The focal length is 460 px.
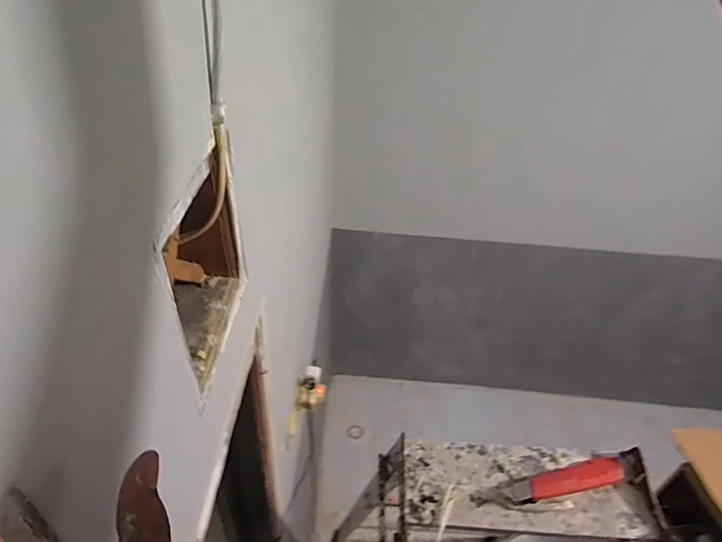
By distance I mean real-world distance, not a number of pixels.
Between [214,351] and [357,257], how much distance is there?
2027 mm

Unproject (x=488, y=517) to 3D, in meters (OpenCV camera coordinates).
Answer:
(0.145, 0.281, 0.538)

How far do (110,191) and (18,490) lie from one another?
0.144m

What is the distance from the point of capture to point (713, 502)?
1.492 meters

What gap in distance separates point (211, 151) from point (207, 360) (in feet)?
0.684

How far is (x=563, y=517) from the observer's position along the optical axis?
543 millimetres

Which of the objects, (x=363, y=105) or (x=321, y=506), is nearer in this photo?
(x=363, y=105)

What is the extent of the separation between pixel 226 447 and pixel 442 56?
2053mm

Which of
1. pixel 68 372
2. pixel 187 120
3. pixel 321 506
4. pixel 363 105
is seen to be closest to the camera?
pixel 68 372

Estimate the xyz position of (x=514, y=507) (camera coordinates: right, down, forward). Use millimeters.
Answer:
(177, 272, 546)

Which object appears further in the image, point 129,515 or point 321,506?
point 321,506

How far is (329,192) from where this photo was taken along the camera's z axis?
2222 millimetres

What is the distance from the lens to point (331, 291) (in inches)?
101.03

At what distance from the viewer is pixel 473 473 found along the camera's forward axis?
57.6cm

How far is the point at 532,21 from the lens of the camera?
6.323 feet

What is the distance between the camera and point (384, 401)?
107.05 inches

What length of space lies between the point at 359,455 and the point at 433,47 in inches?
83.30

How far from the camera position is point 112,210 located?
0.242 m

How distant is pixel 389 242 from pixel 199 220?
204.8cm

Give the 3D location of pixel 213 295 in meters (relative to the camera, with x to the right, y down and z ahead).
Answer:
(-0.172, 0.029, 0.529)

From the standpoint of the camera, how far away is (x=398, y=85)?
2168 millimetres

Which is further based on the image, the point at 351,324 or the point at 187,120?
the point at 351,324

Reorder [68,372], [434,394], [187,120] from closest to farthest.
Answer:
[68,372] → [187,120] → [434,394]
